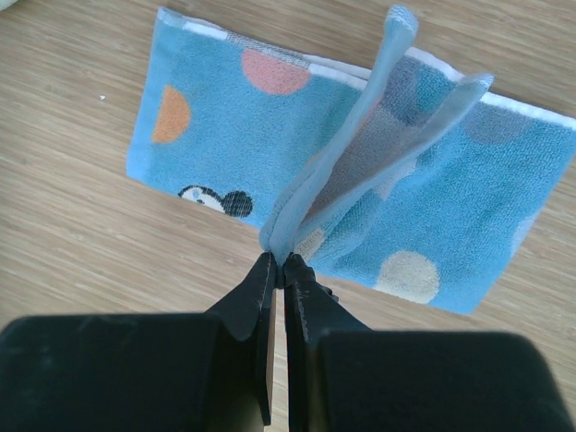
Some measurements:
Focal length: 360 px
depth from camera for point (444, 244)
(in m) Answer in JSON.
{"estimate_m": 0.255}
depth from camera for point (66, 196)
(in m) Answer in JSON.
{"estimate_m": 0.310}
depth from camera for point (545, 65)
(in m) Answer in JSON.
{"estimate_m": 0.219}
